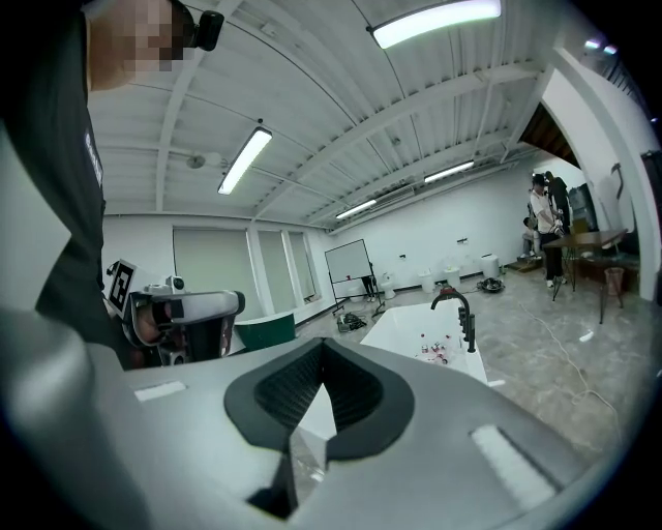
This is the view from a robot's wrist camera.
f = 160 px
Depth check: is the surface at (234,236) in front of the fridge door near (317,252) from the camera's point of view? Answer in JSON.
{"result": null}

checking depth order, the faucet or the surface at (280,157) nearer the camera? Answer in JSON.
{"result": "faucet"}

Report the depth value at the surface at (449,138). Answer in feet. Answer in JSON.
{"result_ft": 6.7}

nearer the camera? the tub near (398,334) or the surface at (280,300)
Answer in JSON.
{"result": "tub near (398,334)"}

